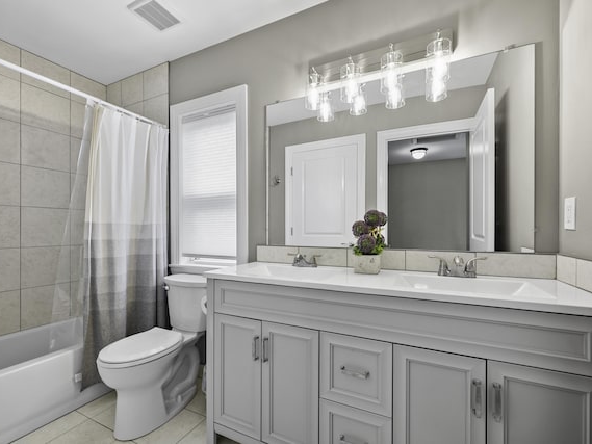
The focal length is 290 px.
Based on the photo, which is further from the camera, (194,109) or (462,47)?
(194,109)

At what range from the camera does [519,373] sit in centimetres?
88

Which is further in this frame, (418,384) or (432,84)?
(432,84)

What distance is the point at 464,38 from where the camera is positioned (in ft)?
4.71

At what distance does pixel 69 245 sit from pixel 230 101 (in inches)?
54.9

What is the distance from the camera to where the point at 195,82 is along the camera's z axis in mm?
2300

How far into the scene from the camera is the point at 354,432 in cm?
113

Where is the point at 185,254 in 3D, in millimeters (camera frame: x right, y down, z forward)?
(-901, 264, 2400)

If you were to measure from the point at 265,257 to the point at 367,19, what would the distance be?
1.55 m

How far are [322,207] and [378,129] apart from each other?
54 centimetres

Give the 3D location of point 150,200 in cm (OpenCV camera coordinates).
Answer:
(-108, -16, 219)

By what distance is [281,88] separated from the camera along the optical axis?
1.91 meters

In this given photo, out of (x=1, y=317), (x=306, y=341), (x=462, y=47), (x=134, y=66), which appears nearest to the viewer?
(x=306, y=341)

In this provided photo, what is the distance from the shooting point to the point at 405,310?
103cm

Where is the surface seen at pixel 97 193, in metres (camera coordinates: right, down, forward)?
(-1.25, -0.18, 1.85)

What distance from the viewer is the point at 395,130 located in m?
1.56

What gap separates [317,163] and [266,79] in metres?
0.72

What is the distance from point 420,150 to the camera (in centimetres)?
150

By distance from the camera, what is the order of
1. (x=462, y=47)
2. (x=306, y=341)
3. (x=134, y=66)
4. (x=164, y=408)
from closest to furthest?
1. (x=306, y=341)
2. (x=462, y=47)
3. (x=164, y=408)
4. (x=134, y=66)

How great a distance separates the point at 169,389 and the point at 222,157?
63.5 inches

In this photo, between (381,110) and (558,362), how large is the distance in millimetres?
1318

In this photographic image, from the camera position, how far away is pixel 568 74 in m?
1.16
